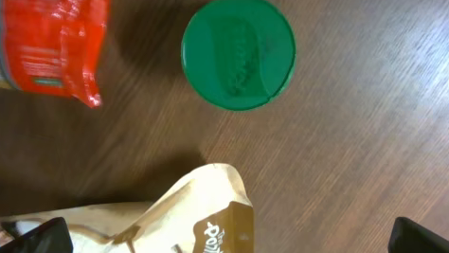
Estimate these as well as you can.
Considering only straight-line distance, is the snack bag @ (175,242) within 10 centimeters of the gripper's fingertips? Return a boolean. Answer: False
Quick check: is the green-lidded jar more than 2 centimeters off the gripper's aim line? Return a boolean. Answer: True
